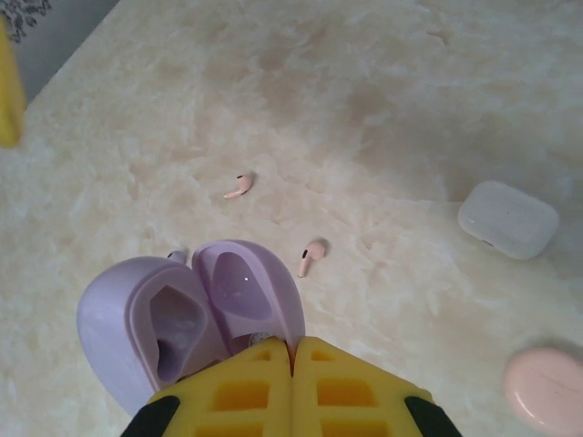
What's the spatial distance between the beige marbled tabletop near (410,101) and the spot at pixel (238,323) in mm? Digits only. 305
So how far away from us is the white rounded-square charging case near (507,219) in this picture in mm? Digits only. 248
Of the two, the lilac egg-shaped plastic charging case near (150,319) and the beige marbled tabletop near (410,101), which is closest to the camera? lilac egg-shaped plastic charging case
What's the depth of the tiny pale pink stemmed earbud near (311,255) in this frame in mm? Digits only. 299
